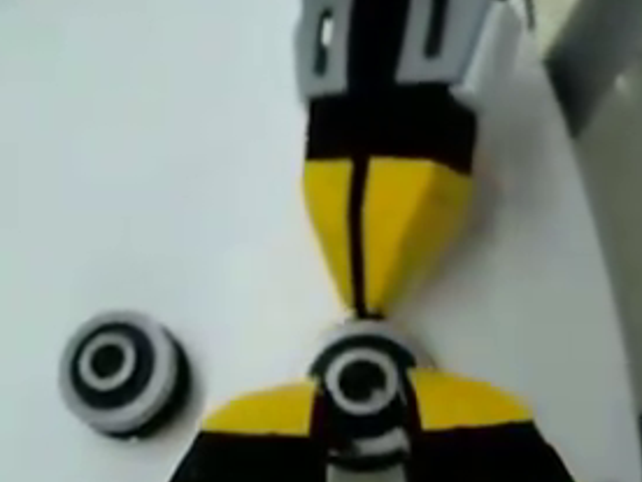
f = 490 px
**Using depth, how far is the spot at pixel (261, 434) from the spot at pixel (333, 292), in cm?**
That's roughly 8.4 centimeters.

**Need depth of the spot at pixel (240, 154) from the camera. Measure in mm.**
It's roughly 221 millimeters from the lens.

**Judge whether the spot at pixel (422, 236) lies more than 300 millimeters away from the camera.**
No

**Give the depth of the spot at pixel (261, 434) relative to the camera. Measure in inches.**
About 3.6 inches.

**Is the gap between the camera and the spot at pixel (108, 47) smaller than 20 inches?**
Yes

